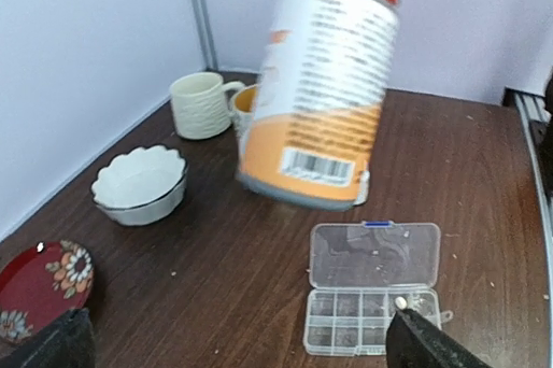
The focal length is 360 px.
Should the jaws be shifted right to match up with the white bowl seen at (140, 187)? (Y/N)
N
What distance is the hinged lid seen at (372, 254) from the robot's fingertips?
26.8 cm
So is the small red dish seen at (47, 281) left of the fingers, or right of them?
left
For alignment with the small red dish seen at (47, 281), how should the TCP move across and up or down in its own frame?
24.3 cm left, 22.8 cm down
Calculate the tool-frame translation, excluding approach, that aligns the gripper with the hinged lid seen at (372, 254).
12.7 cm right, 14.0 cm down
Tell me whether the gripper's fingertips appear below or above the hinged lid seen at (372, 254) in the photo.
below
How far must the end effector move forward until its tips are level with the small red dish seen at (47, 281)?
22.2 cm
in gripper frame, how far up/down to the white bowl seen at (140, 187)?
18.1 cm down
